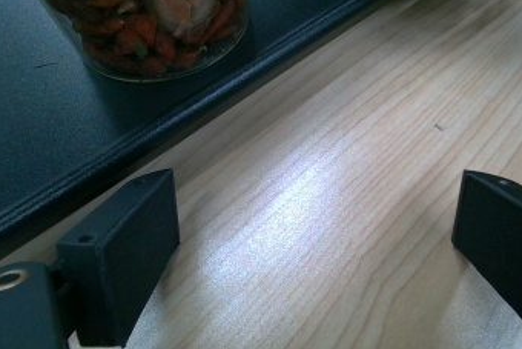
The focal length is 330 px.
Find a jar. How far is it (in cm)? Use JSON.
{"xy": [151, 31], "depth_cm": 9.8}
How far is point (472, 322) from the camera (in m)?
0.09
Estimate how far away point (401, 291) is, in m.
0.09
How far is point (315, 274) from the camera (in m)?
0.10
